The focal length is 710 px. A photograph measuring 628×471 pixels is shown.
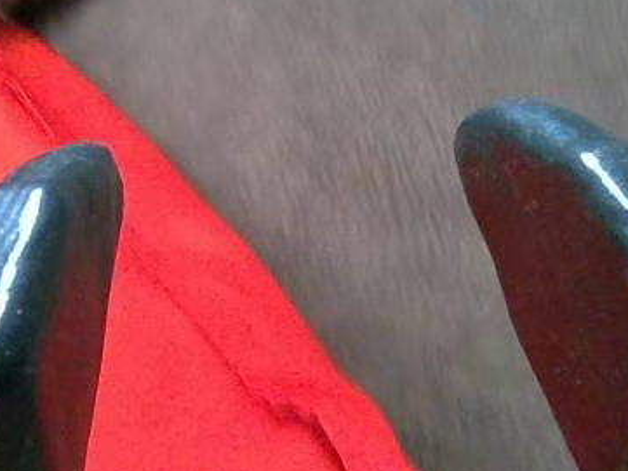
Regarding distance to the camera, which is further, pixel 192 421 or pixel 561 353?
pixel 192 421

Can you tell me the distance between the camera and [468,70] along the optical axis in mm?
196

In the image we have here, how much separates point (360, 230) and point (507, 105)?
0.093m

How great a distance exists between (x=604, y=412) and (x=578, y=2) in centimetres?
15.4

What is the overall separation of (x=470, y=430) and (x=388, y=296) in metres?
0.035

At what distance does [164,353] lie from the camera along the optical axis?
6.75 inches

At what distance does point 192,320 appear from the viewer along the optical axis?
18.1 centimetres

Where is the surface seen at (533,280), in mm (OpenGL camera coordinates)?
(26, -5, -88)

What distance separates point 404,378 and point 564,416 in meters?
0.085

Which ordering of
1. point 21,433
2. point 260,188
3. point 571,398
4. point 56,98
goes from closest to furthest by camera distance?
point 21,433 < point 571,398 < point 260,188 < point 56,98

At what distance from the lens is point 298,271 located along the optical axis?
0.184 metres

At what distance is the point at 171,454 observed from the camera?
0.525ft

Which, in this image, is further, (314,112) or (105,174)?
(314,112)

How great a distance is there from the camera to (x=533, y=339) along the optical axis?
0.090 meters

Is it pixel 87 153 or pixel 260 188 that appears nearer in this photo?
pixel 87 153

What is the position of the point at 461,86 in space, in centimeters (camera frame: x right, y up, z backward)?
(4.0, 4.1, -19.4)

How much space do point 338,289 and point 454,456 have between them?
4.6cm

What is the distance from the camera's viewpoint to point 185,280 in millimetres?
188

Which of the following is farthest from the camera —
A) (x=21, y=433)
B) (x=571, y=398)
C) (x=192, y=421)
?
(x=192, y=421)

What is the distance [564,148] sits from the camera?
79 mm

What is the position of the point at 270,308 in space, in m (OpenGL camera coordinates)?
(-0.012, -0.019, -0.183)

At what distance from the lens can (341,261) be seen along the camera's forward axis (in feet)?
0.595
